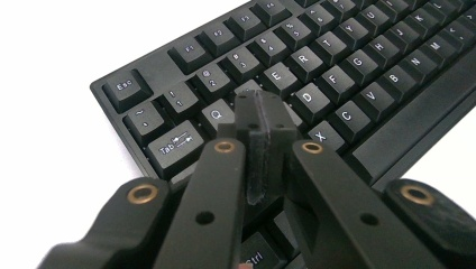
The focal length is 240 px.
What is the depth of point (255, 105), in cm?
9.9
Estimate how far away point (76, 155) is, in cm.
12.4
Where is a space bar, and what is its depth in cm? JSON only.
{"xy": [375, 155], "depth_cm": 11.2}
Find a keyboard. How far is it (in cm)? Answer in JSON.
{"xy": [364, 63], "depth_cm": 13.0}
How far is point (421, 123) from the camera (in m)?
0.12
